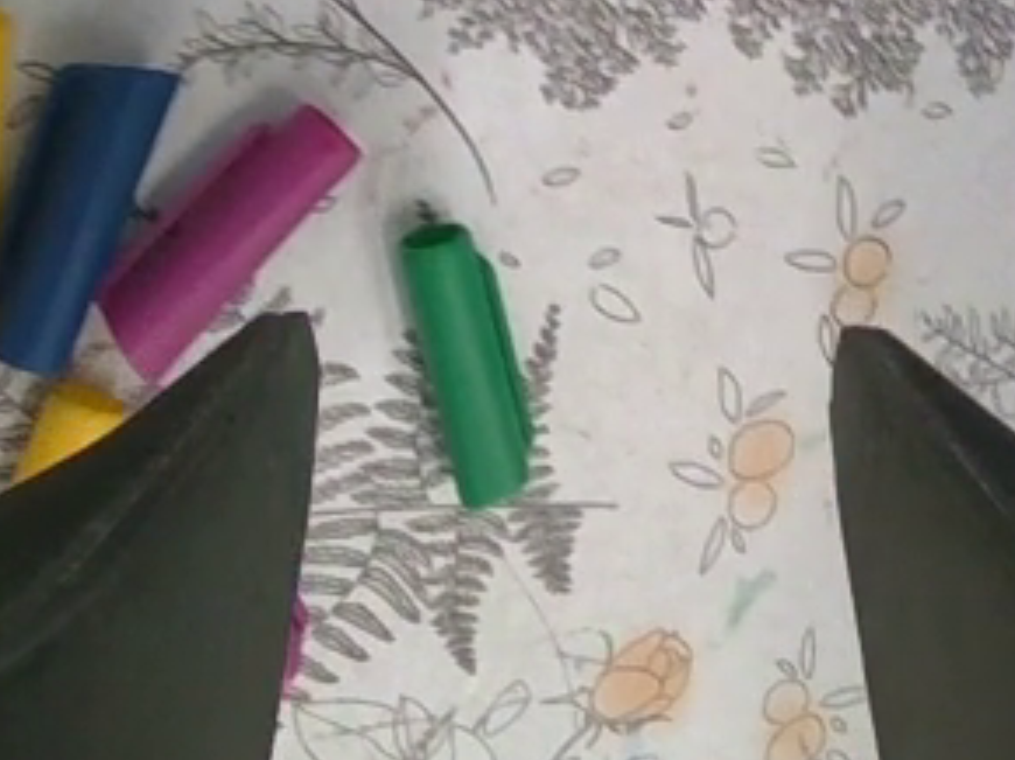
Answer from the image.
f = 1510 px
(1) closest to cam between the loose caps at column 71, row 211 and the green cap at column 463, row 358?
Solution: loose caps
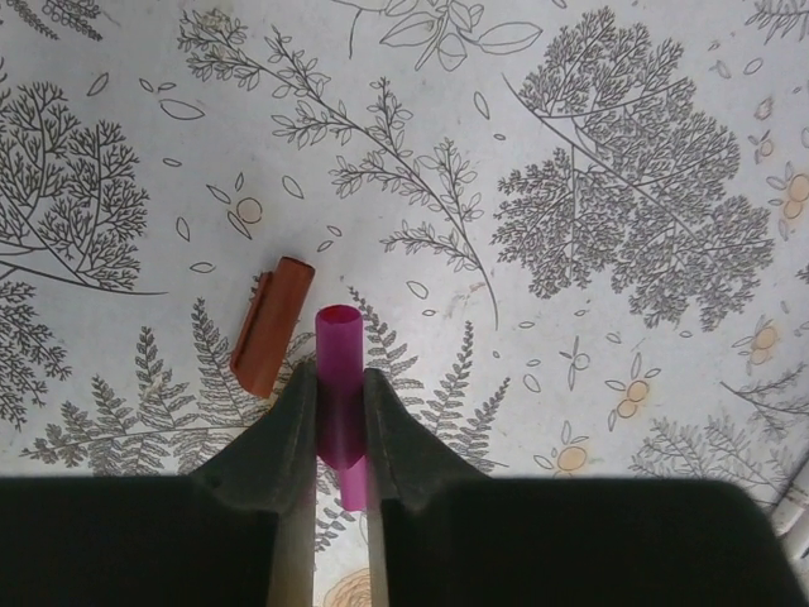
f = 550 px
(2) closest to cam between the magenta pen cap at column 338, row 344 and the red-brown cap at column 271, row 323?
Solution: magenta pen cap
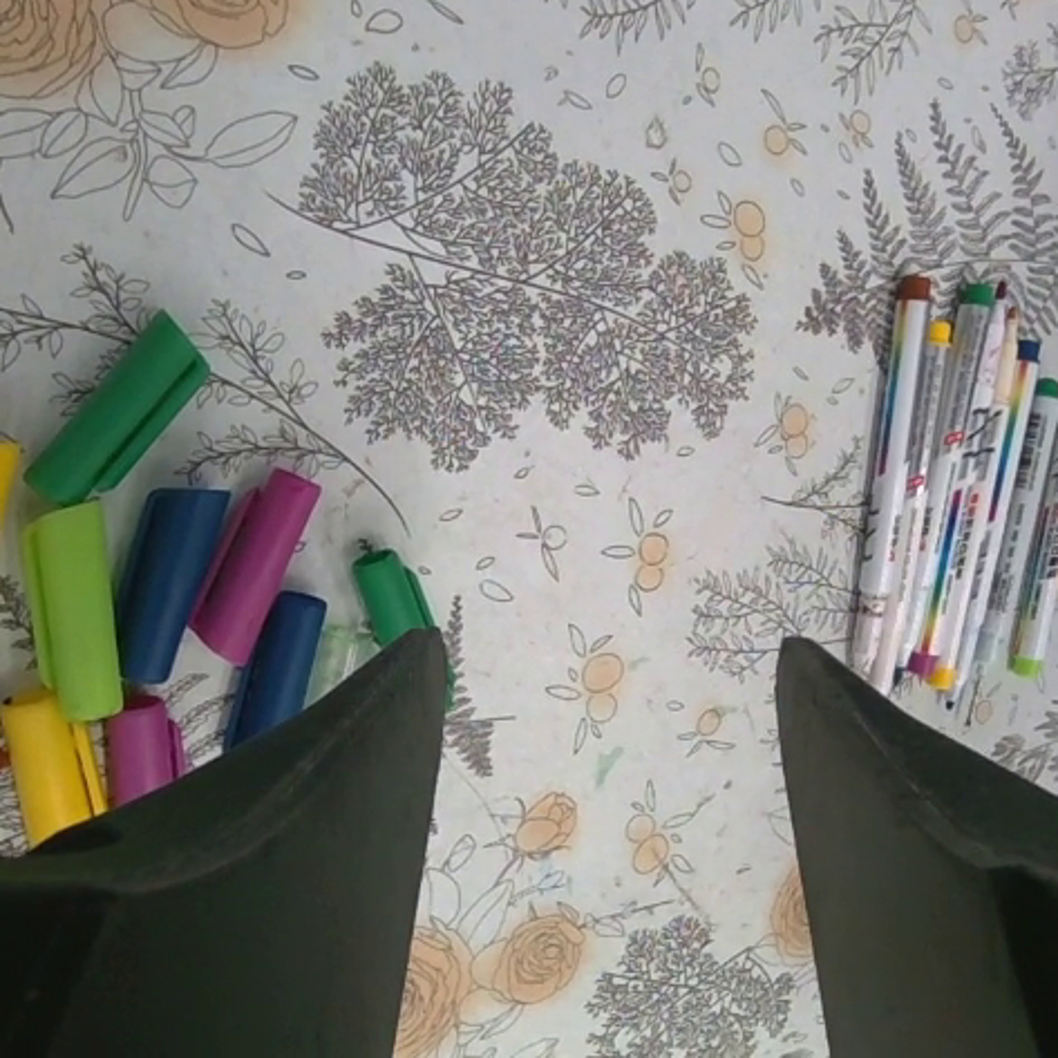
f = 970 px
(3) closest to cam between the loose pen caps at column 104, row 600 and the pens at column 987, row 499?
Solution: loose pen caps
